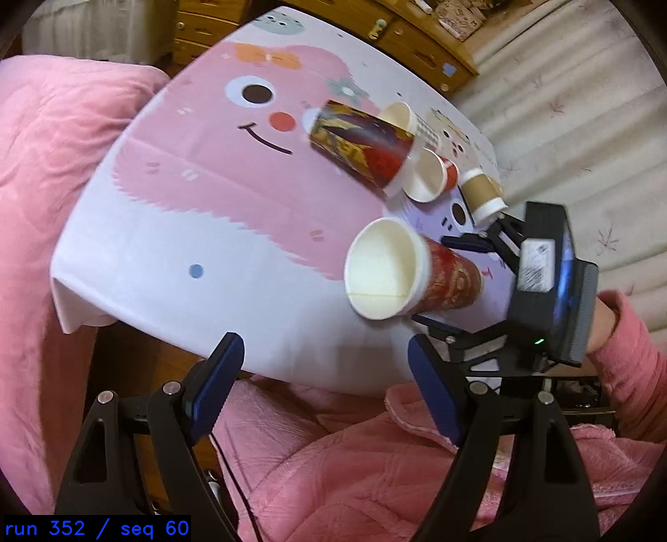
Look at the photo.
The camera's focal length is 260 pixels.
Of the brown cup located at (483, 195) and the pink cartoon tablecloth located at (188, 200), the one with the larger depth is the brown cup.
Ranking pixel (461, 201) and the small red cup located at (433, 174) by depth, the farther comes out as pixel (461, 201).
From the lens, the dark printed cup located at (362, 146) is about 25.5 cm away.
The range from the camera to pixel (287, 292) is 25.8 cm.
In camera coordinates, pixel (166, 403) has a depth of 6.3 cm.
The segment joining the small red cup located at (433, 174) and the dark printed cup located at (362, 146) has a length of 11.9 cm.
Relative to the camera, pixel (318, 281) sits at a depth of 27.5 cm.
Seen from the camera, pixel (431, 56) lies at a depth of 67.7 cm.
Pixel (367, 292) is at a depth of 26.7 cm.
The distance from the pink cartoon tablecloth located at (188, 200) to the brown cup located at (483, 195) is 44.4 cm.
